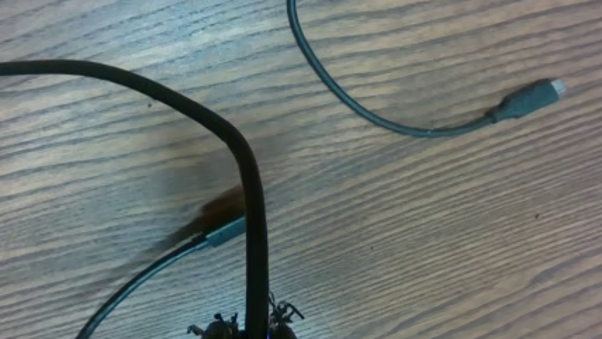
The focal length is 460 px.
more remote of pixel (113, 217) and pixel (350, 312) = pixel (350, 312)
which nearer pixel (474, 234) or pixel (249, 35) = pixel (249, 35)
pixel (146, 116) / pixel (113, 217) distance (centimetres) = 5
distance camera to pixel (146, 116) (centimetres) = 20
